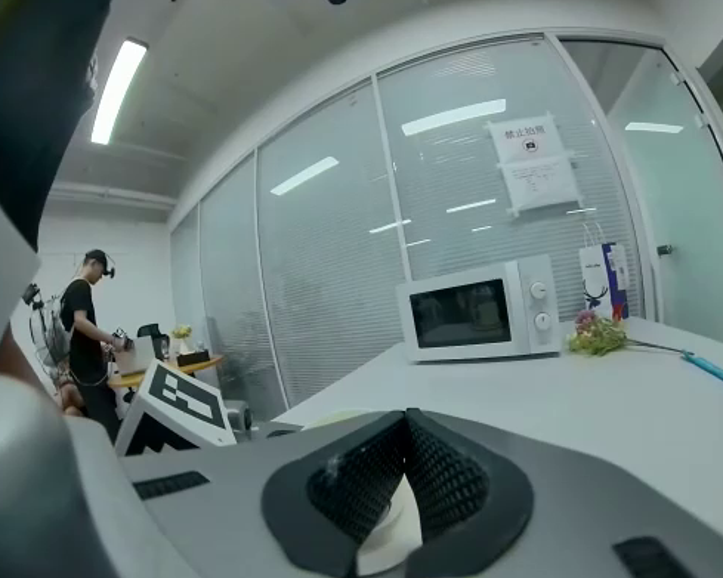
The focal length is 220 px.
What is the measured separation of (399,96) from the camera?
103.9cm

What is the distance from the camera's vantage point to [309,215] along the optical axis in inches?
53.35

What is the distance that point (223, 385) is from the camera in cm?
208.8

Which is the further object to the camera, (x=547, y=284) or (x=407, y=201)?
(x=407, y=201)

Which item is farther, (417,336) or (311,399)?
(417,336)

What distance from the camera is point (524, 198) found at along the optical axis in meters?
0.76

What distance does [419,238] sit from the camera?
3.321 ft

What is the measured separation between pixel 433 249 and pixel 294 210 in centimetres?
93.8

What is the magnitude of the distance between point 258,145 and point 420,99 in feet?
4.40

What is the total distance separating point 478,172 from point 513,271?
663 mm

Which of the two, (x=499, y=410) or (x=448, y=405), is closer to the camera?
(x=499, y=410)

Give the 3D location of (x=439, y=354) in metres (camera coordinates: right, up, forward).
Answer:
(0.216, -0.184, 0.583)

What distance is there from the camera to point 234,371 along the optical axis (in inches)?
76.19

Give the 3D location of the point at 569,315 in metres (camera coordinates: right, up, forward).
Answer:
(0.855, -0.104, 0.678)

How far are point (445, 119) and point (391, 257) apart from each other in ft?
2.52

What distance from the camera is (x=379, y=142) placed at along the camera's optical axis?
110.4 cm

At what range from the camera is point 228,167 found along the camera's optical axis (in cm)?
188.2
